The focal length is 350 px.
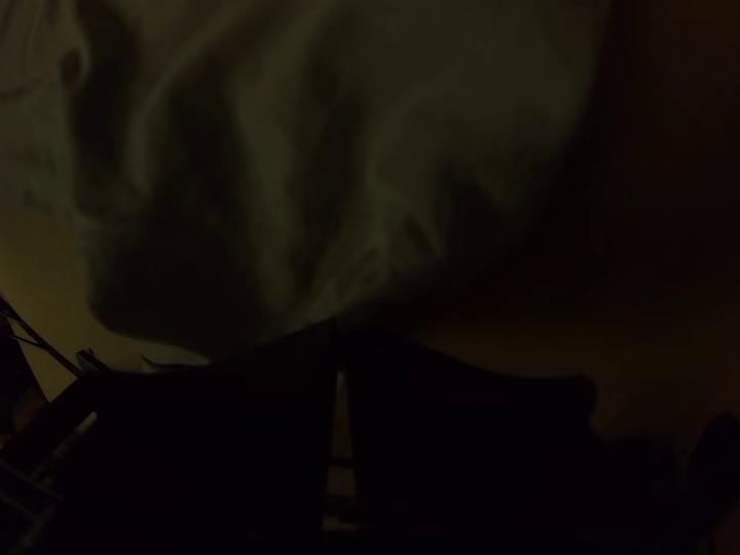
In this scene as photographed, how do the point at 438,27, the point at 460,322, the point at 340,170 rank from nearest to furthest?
1. the point at 438,27
2. the point at 340,170
3. the point at 460,322

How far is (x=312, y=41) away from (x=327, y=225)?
0.154 ft

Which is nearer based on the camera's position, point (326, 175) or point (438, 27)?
point (438, 27)

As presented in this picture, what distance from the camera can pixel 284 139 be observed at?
0.268 ft

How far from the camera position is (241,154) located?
0.087 metres

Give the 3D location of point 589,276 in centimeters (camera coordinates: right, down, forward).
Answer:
(6.8, 0.2, 9.5)

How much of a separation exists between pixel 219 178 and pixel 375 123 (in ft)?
0.157

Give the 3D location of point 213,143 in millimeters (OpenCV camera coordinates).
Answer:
(-44, -37, 87)

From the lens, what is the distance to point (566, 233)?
91 mm

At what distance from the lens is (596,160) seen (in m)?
0.079

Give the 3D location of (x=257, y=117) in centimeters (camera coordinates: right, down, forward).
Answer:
(-2.9, -4.1, 8.1)

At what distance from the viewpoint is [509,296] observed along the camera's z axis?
0.104 metres

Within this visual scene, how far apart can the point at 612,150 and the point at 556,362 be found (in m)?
0.073

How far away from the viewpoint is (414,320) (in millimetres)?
102

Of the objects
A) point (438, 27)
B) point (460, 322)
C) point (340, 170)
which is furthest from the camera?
point (460, 322)

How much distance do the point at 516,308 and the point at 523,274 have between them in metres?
0.012

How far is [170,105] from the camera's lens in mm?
82

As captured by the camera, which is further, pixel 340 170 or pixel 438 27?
pixel 340 170

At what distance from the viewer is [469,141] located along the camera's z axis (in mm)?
73

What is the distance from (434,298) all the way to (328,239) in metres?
0.034

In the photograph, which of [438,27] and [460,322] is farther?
[460,322]

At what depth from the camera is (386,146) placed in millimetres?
78

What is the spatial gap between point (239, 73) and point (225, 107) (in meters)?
0.010
